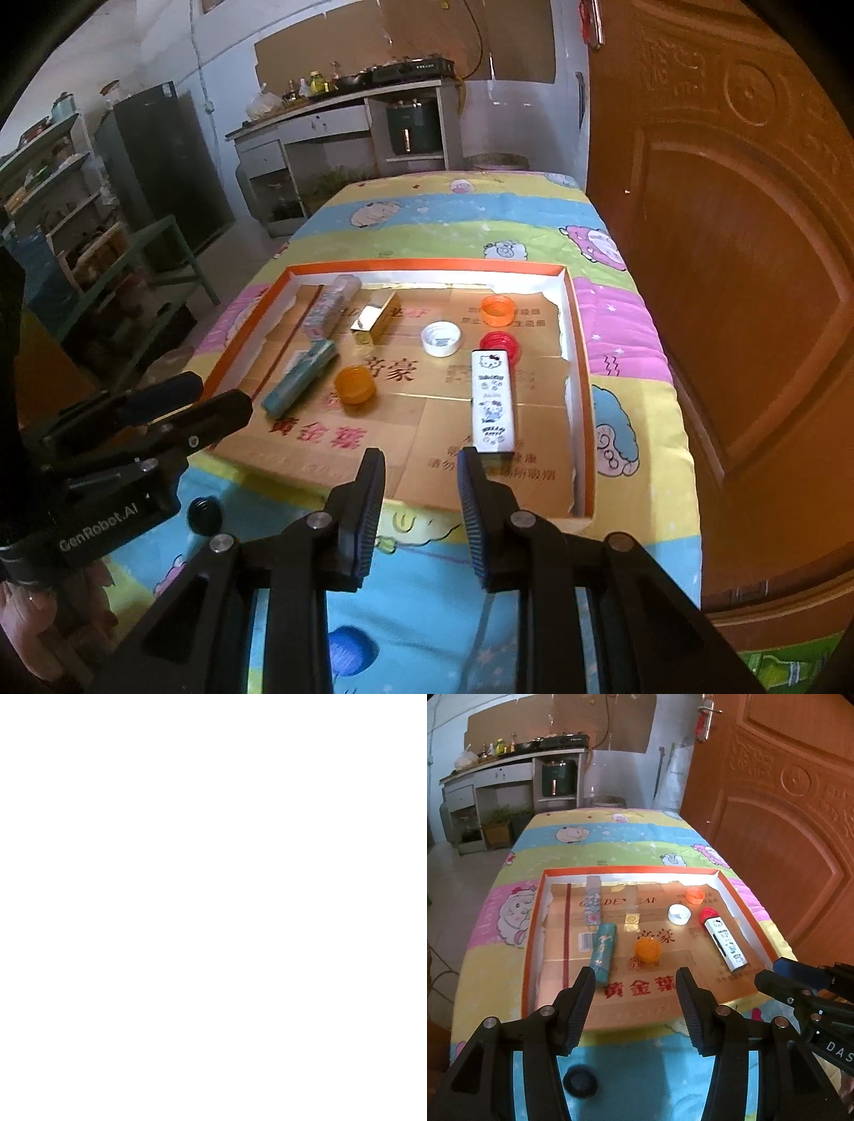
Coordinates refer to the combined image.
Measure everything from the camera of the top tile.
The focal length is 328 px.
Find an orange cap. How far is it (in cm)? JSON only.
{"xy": [355, 384], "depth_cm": 24.2}
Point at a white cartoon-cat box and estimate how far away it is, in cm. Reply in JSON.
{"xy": [492, 401], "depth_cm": 20.5}
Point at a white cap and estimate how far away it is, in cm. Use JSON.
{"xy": [441, 339], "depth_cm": 25.8}
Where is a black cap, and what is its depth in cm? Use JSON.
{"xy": [206, 515], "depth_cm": 18.9}
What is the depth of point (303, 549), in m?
0.063
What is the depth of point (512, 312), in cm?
27.0
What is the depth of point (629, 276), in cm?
31.3
